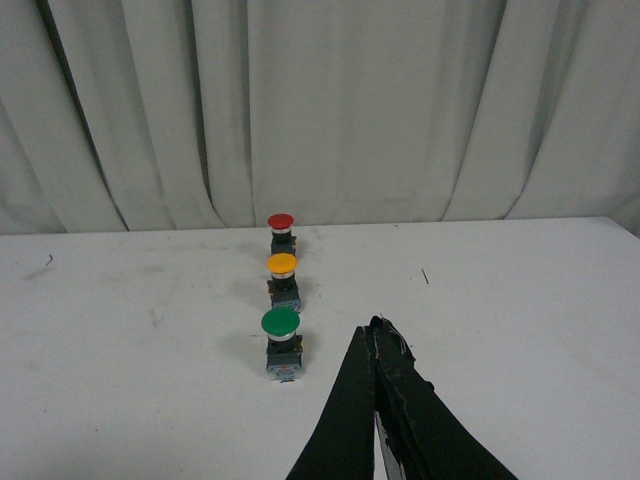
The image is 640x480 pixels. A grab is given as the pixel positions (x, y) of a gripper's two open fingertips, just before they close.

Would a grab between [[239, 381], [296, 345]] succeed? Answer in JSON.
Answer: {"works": false, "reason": "finger_hits_object"}

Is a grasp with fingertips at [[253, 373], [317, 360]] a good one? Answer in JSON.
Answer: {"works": false, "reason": "misses"}

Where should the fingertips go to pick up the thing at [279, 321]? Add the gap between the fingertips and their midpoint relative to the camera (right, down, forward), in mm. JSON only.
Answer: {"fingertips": [[253, 342], [311, 339]], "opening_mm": 59, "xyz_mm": [-39, 98, 406]}

